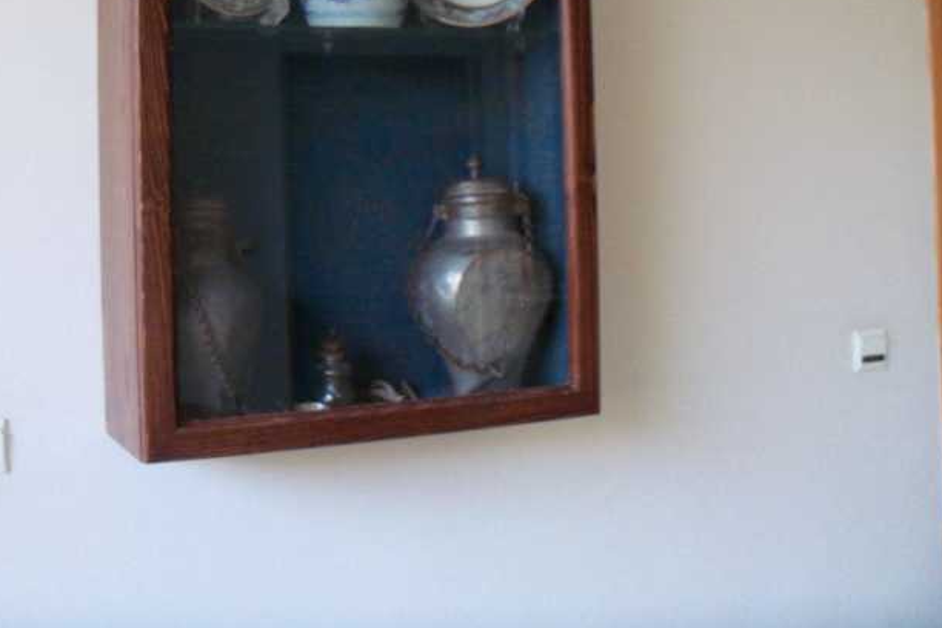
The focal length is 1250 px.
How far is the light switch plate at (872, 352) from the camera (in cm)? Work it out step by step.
Edges: (868, 328), (868, 369)
Actual span ≈ 8.1 cm
Span in the image = 369 - 328 = 41 px
Depth = focal length · actual span / span in the image = 1250 · 8.1 / 41 = 247.0 cm
